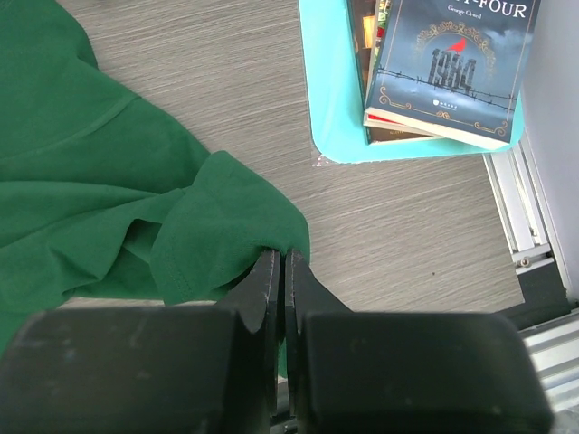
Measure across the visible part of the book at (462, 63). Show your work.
Actual size ≈ 14.6 cm
Edge pixels: (382, 46), (522, 76)
Size in the image = sqrt((522 - 382)^2 + (76 - 46)^2) = 143 px
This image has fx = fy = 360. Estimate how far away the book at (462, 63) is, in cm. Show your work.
Depth = focal length * actual size / size in the image = 360 * 14.6 / 143 = 36.8 cm
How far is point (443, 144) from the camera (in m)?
0.40
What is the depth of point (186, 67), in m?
0.38
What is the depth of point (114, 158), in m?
0.36
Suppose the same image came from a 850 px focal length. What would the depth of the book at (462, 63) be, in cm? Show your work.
Depth = focal length * actual size / size in the image = 850 * 14.6 / 143 = 86.8 cm
